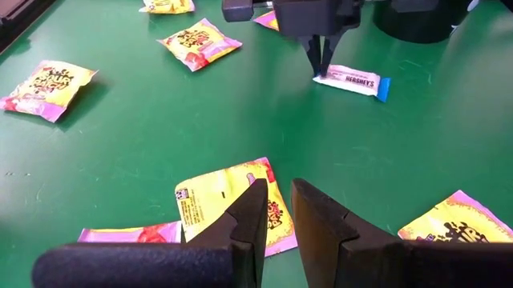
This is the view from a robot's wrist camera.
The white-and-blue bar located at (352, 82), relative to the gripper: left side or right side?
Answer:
right
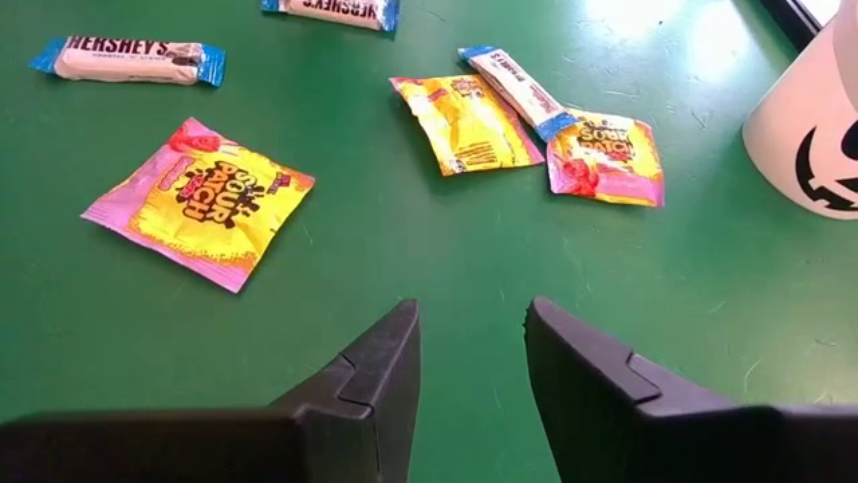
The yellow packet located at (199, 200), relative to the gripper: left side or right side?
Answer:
left
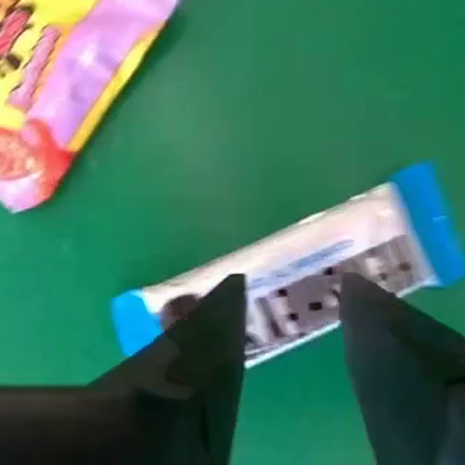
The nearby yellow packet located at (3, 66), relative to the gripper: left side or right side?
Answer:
left
